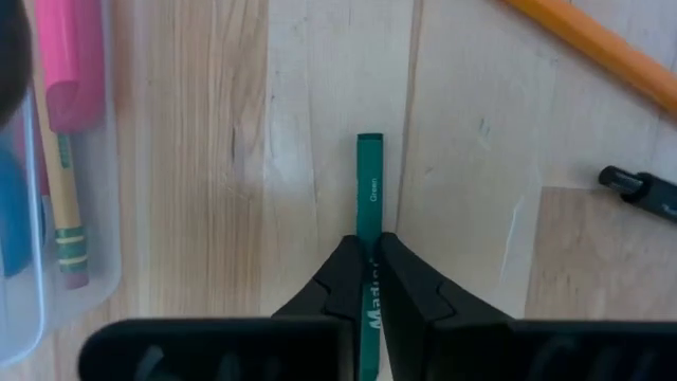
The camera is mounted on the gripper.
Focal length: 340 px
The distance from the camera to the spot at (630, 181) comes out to 92 millimeters.
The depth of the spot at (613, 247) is 101 millimeters.
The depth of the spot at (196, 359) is 36 millimeters.
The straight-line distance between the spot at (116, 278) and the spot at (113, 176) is 35 millimeters.
